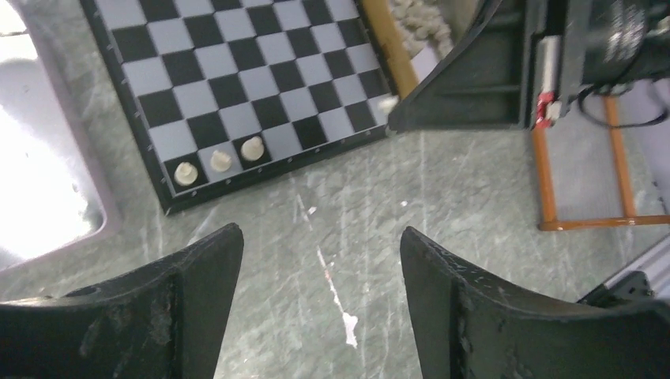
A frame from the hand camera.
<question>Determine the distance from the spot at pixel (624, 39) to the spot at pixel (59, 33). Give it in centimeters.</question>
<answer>Approx. 42.5 cm.</answer>
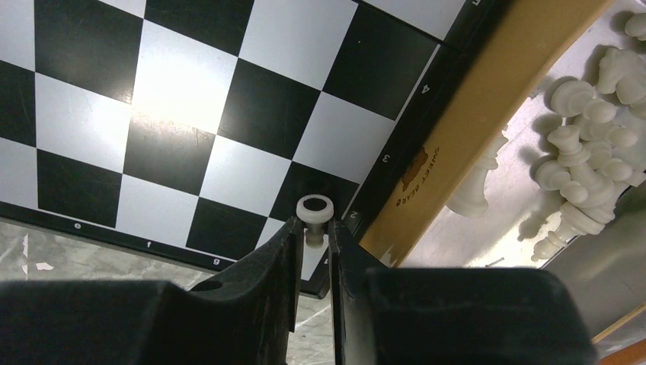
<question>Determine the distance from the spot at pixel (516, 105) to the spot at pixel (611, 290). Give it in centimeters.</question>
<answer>Approx. 13.2 cm.</answer>
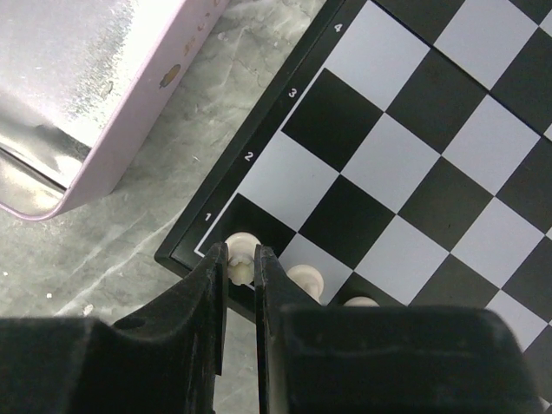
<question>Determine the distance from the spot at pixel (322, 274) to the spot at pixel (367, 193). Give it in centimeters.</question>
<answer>Approx. 4.1 cm.</answer>
